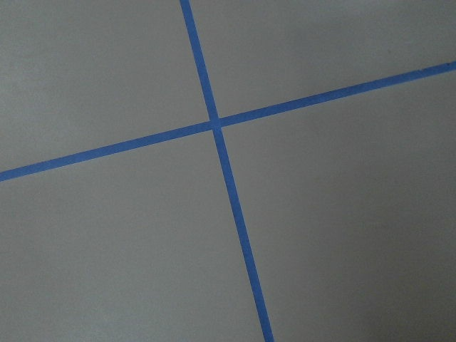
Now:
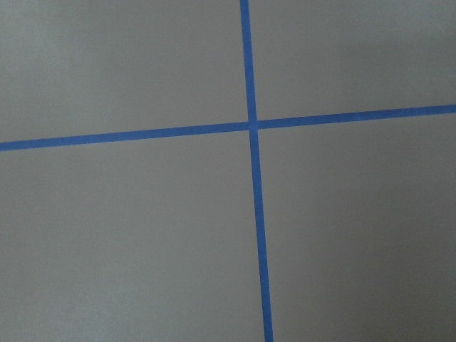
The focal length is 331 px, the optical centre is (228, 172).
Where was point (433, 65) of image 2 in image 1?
[388, 33]
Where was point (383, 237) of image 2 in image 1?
[370, 218]
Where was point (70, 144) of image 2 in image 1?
[28, 174]
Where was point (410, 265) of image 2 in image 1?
[402, 242]
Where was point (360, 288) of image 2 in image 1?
[356, 275]
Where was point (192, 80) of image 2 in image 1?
[145, 88]
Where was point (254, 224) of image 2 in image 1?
[233, 227]
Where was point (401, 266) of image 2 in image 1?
[393, 245]
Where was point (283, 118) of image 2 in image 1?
[246, 112]
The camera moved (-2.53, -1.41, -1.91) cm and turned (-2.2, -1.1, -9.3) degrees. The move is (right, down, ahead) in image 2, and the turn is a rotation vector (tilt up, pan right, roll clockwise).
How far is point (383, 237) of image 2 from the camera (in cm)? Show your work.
Same point in image 1: (370, 218)
Lens distortion: small
Without the rotation = (370, 218) rotated by (2.2, 1.1, 9.3) degrees = (368, 228)
Parallax in x = 368 - 383 = -15 px
Pixels from centre = 368 - 228 = 140 px
Depth = (focal length * move right - pixels from centre * move ahead) / parallax = (331 * (-2.53) - 140 * (-1.91)) / (-15) = (-837.43 - (-267.4)) / (-15) = -570.03 / (-15) = 38.0 cm
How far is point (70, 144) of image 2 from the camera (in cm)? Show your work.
Same point in image 1: (28, 174)
Lens distortion: small
Without the rotation = (28, 174) rotated by (2.2, 1.1, 9.3) degrees = (39, 130)
Parallax in x = 39 - 70 = -31 px
Pixels from centre = 39 - 228 = -189 px
Depth = (focal length * move right - pixels from centre * move ahead) / parallax = (331 * (-2.53) - (-189) * (-1.91)) / (-31) = (-837.43 - 360.99) / (-31) = -1198.42 / (-31) = 38.7 cm
